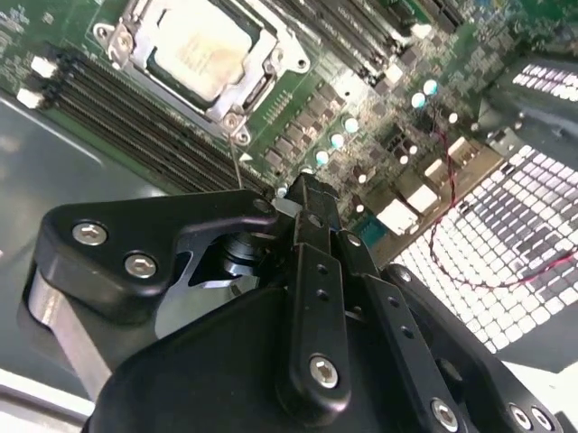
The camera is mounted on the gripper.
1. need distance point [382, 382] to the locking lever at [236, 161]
17.9 cm
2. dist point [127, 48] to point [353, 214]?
17.2 cm
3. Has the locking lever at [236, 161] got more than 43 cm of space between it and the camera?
no
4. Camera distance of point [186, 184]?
23.7 cm
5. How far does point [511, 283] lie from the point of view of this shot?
15.6 cm
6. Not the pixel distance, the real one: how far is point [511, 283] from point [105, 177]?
22.2 cm
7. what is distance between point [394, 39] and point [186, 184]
15.2 cm
